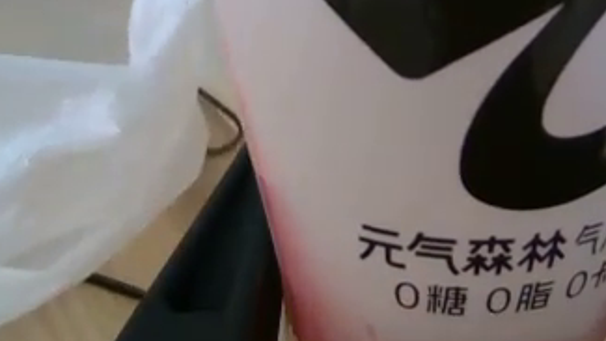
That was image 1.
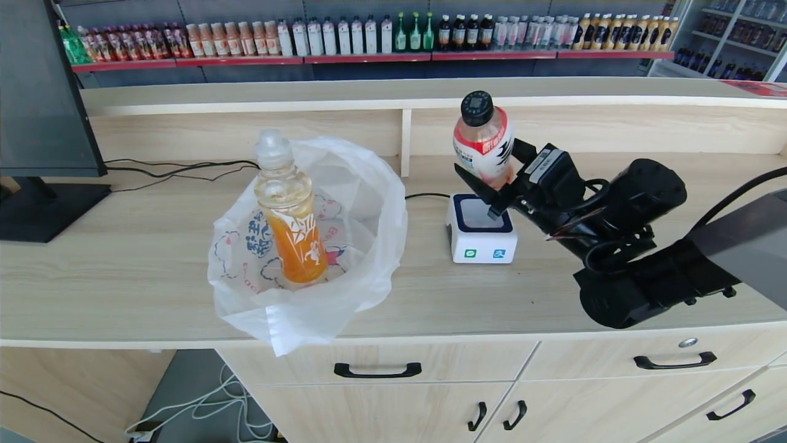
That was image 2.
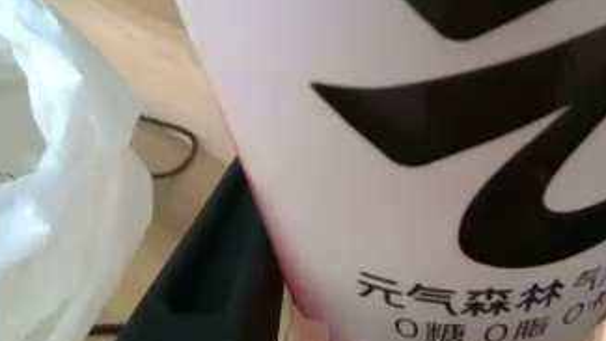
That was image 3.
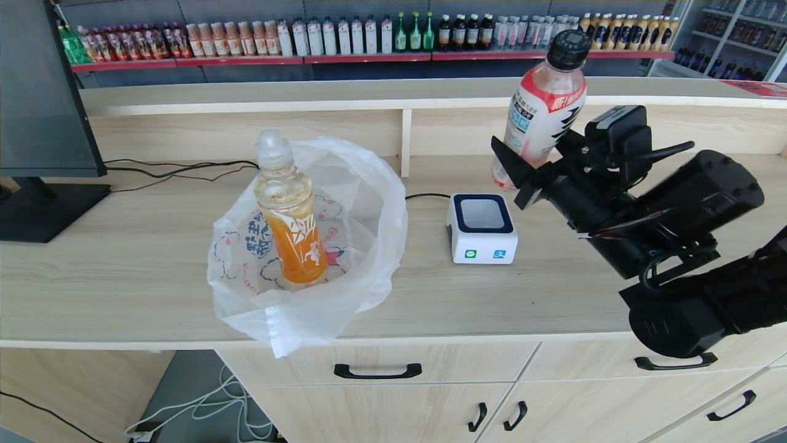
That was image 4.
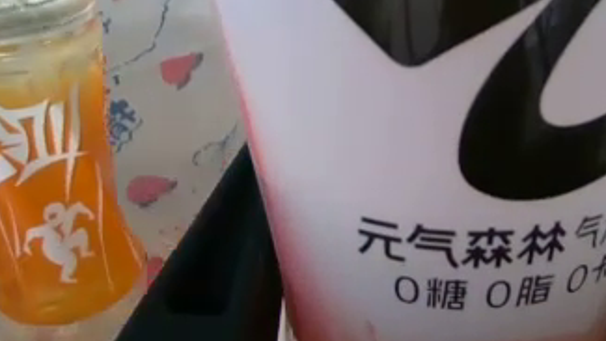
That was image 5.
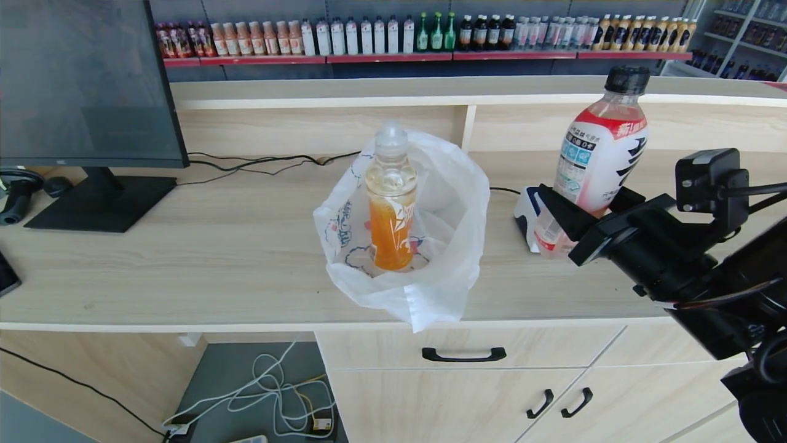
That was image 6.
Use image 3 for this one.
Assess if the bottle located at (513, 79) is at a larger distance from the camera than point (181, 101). No
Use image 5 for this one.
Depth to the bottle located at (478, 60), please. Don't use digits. Fifty-four millimetres
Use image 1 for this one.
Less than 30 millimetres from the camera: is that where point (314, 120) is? No
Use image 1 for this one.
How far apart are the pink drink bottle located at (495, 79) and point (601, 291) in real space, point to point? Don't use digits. Forty millimetres
